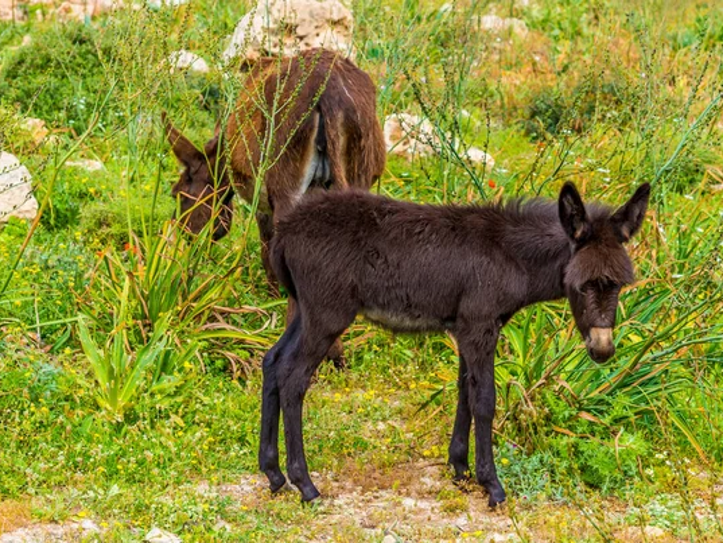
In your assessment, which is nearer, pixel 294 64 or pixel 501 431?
pixel 501 431

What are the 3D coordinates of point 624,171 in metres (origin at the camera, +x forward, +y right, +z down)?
(8.49, 1.99, -0.76)

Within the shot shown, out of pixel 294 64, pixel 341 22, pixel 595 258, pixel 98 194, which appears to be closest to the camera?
pixel 595 258

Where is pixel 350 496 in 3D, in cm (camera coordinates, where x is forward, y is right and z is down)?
(600, -6, 120)

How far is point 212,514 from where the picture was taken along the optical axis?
217 inches

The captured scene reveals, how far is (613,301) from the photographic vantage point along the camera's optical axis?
18.2ft

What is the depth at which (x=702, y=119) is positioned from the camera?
6777 mm

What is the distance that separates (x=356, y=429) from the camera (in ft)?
22.3

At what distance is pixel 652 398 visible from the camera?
6639mm

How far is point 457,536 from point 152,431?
74.7 inches

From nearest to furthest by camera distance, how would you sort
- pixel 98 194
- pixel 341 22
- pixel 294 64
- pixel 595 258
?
pixel 595 258
pixel 294 64
pixel 98 194
pixel 341 22

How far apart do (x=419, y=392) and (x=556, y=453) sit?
4.12 feet

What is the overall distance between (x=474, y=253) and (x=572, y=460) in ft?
4.31

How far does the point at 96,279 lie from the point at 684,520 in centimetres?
420

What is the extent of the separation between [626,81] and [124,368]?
469cm

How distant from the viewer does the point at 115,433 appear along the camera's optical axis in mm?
6339

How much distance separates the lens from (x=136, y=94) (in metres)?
6.41

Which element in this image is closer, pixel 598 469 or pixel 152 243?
pixel 598 469

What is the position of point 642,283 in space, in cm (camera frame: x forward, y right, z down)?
(699, 176, 8)

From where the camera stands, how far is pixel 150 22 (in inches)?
265

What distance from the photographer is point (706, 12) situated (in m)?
14.0

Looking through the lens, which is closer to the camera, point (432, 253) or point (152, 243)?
point (432, 253)

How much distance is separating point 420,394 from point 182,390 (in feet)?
5.08
